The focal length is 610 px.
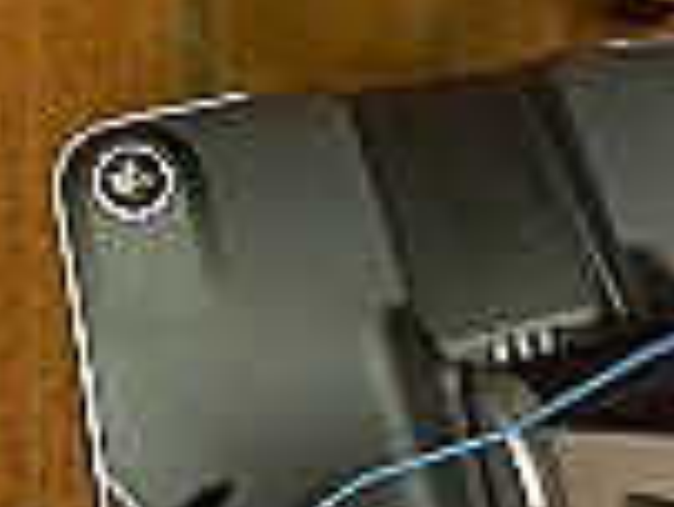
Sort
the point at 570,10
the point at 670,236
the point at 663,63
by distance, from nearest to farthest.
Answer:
the point at 670,236
the point at 663,63
the point at 570,10

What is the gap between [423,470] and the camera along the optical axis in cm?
38.3

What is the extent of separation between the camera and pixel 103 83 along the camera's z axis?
70.6cm

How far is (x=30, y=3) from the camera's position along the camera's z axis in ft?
2.29

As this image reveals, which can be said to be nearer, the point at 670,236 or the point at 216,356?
the point at 216,356

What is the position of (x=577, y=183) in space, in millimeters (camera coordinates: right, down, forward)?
(204, -60, 515)

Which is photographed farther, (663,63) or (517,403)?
(663,63)

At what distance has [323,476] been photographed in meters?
0.39

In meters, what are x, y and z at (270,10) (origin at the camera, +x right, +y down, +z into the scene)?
(-0.085, -0.311, 0.768)

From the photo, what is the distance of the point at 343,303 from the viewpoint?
429 mm

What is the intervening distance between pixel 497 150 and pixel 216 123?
0.798 ft

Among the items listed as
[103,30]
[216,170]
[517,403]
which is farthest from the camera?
[103,30]

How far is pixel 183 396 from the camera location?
0.40 m

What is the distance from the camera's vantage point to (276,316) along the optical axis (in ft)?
1.38

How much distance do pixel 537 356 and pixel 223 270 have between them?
0.715ft

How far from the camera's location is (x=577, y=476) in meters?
0.31

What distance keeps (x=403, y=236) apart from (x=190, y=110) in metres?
0.19

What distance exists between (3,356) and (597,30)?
89.1 cm

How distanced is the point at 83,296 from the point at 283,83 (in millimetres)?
443

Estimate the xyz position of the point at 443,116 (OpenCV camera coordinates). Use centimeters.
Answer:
(9.4, -12.1, 53.5)

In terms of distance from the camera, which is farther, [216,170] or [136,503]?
[216,170]

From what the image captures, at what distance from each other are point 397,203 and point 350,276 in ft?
0.30

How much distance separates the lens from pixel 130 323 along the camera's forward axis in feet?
1.33
